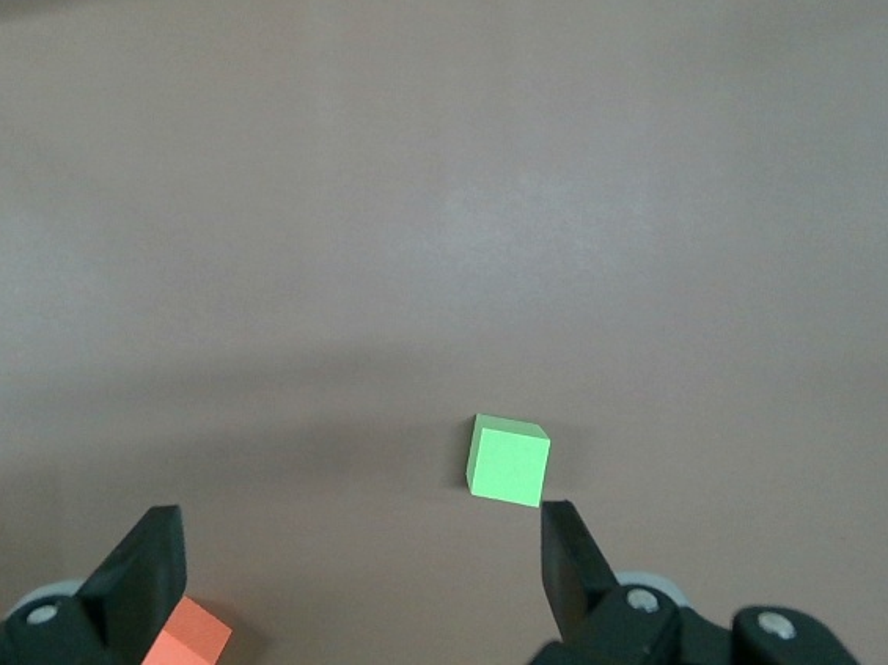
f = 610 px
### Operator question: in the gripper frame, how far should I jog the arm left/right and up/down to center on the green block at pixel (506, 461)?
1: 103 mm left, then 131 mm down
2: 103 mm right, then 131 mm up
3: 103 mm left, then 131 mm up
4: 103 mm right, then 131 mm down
4

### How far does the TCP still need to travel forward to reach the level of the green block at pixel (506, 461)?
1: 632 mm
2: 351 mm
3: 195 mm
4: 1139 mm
2

